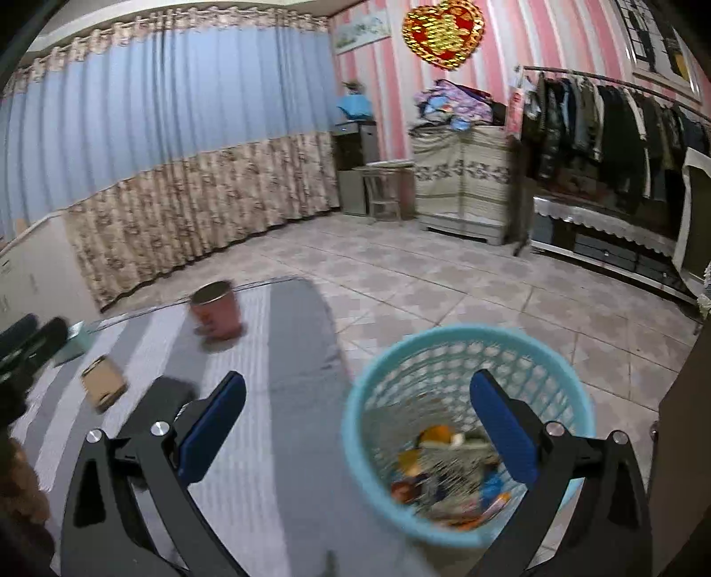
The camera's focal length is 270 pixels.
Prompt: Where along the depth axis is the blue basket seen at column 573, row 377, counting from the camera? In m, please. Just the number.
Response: 0.209

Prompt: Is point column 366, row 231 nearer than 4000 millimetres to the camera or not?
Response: Yep.

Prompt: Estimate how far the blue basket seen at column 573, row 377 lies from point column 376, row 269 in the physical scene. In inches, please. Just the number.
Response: 57.2

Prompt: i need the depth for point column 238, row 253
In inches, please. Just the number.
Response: 88.0

